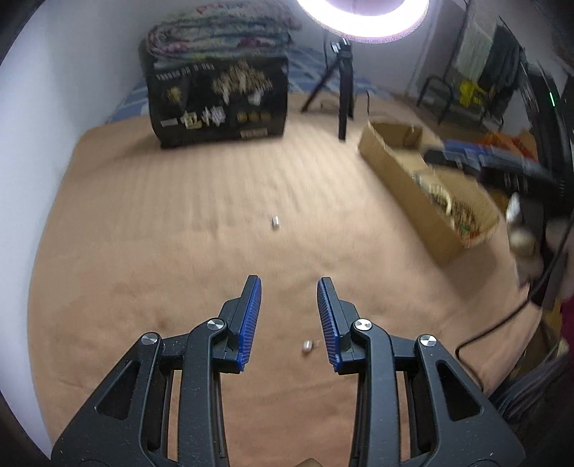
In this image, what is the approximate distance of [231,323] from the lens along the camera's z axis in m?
0.080

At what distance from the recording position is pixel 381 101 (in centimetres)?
58.7

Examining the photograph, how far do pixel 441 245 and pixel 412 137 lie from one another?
266 millimetres

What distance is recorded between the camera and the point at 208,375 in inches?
2.05

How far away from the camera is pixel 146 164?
0.311 m

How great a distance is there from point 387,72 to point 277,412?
2249mm

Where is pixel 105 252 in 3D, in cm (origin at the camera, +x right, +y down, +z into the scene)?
(-23.7, 3.3, 21.4)

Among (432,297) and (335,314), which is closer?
(335,314)

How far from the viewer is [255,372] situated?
173mm

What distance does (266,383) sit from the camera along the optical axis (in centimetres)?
16.7

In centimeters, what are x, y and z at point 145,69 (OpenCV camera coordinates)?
(-66.9, -74.1, 67.9)

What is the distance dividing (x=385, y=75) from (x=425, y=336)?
2.195 meters

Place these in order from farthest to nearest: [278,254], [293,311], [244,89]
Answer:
[244,89]
[278,254]
[293,311]

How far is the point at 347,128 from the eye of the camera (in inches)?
17.08

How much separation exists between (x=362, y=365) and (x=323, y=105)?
54.6cm

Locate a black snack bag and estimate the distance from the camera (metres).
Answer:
(219, 101), 0.305 metres

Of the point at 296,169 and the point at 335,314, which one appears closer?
the point at 335,314

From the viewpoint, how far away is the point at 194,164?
0.319m
